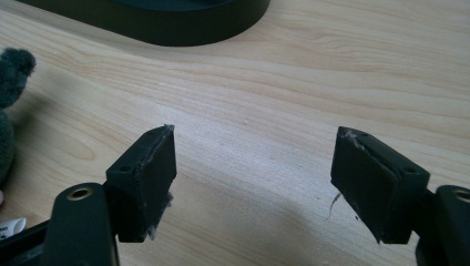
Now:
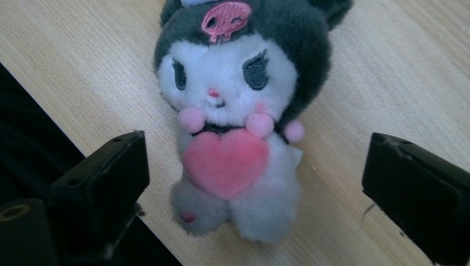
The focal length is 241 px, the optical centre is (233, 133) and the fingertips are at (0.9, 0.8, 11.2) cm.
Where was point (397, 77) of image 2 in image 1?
[119, 126]
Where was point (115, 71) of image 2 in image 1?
out of view
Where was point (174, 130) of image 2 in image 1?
out of view
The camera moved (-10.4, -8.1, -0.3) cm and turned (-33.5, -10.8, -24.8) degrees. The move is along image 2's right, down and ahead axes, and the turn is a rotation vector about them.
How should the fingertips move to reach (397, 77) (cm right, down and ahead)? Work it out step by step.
Match in image 1: (119, 126)
Lens distortion: small
With the camera's turn undone = (119, 126) rotated by (33.5, 10.8, 24.8) degrees = (198, -78)
Disparity in x = 198 - 397 = -199 px
Pixels from centre = 198 - 233 = -35 px
Depth = (focal length · move right - pixels from centre · move ahead) / disparity = (241 · (-10.4) - (-35) · (-0.3)) / (-199) = (-2506.4 - 10.5) / (-199) = -2516.9 / (-199) = 12.6 cm
Right of the camera = (x - centre x) · depth / focal length = (397 - 233) · 12.6 / 241 = 8.6 cm
Down from the camera = (y - centre y) · depth / focal length = (77 - 133) · 12.6 / 241 = -2.9 cm
From the fingertips = (right, down, depth) - fingertips = (8.6, -2.9, 12.6) - (0.9, 0.8, 11.2) = (7.7, -3.7, 1.4) cm
Would closing now pinch that exact spot? no
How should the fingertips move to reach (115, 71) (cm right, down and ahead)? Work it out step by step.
Match in image 1: out of view, so can't triangulate
Depth ≈ 13.7 cm
Right of the camera = (x - centre x) · depth / focal length = (115 - 233) · 13.7 / 241 = -6.7 cm
Down from the camera = (y - centre y) · depth / focal length = (71 - 133) · 13.7 / 241 = -3.5 cm
From the fingertips = (right, down, depth) - fingertips = (-6.7, -3.5, 13.7) - (0.9, 0.8, 11.2) = (-7.6, -4.3, 2.5) cm
Would closing now pinch that exact spot? no
